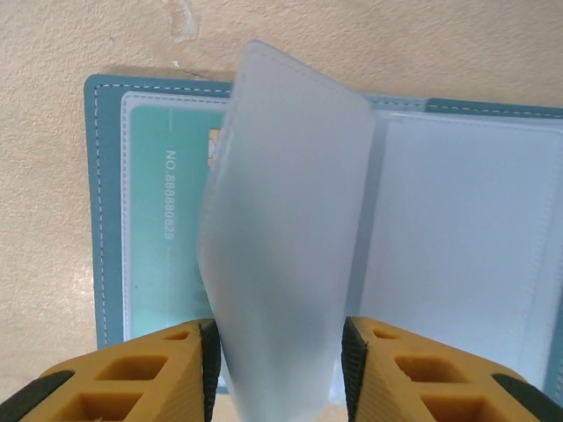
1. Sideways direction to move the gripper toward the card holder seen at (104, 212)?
left
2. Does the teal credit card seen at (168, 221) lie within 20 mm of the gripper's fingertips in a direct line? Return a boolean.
false
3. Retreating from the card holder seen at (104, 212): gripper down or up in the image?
down
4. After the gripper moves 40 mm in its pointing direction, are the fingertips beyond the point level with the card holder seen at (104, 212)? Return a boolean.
true
